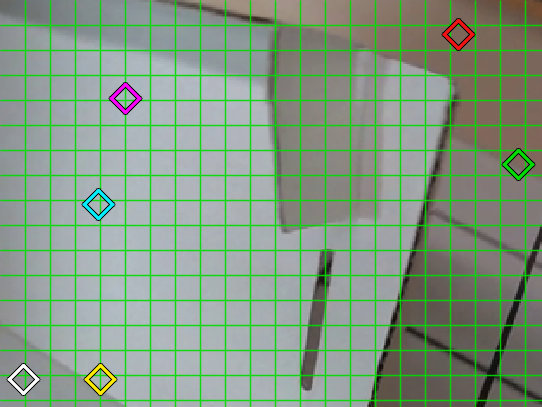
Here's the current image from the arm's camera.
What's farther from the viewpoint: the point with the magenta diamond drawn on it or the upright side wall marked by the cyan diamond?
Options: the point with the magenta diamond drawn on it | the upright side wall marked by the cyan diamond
the upright side wall marked by the cyan diamond
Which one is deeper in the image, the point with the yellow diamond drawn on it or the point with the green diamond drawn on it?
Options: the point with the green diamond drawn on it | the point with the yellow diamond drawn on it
the point with the green diamond drawn on it
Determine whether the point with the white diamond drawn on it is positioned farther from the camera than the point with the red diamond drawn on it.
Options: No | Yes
No
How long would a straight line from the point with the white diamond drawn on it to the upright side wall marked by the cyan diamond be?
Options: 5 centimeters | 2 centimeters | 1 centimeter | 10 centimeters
10 centimeters
